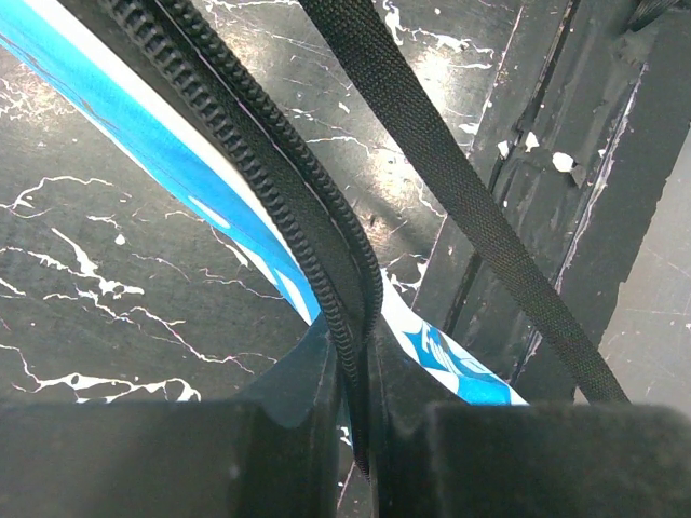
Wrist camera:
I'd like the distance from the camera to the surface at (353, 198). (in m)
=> About 0.312 meters
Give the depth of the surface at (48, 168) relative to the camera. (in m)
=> About 0.283 meters
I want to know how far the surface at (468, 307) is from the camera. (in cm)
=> About 34.1 centimeters
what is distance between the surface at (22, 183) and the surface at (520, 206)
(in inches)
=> About 12.7 inches
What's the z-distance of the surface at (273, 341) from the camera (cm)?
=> About 32.0 centimeters
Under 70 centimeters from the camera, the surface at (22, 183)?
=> Yes
